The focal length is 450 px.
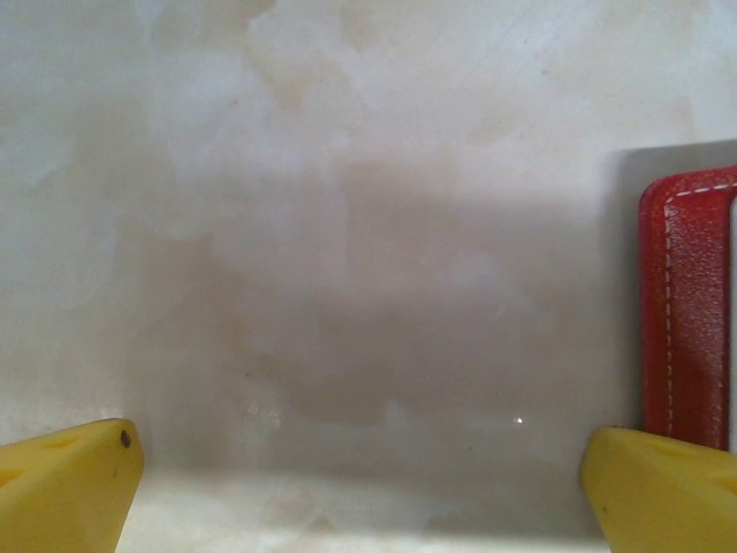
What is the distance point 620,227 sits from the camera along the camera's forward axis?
3.26 inches

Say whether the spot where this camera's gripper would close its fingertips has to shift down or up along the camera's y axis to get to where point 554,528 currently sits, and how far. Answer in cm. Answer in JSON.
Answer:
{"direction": "down", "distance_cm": 1.8}

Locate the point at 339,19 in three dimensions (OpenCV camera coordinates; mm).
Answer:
(-4, -47, 80)

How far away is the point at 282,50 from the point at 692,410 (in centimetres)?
9.9

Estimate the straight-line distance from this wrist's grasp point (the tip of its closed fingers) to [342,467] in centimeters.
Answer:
0.7

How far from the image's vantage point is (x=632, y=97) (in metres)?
0.079

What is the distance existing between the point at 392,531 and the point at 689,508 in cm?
5.6

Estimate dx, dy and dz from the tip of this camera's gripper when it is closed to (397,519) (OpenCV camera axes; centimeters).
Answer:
(0.7, 1.7, 0.3)

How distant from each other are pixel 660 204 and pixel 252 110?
74 mm

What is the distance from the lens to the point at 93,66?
0.277 feet

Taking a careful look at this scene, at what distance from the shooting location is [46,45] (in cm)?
8.4

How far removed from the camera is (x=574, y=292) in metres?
0.086

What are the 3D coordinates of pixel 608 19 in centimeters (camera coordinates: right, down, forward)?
(4.3, -4.5, 7.7)

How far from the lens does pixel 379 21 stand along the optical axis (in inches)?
3.14

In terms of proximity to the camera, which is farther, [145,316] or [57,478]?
[145,316]

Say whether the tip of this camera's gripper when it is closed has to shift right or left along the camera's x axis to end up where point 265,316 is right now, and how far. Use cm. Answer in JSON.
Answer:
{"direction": "left", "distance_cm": 2.0}

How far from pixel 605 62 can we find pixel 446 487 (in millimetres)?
87

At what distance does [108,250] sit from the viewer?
3.56 inches

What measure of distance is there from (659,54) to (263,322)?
0.087 m

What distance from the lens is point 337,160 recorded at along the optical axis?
0.084m

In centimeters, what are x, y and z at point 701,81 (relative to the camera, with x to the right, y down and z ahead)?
(5.9, -3.5, 7.8)

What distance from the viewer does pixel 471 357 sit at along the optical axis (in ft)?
0.292

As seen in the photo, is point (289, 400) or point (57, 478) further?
point (289, 400)

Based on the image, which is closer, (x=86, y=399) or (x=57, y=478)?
(x=57, y=478)
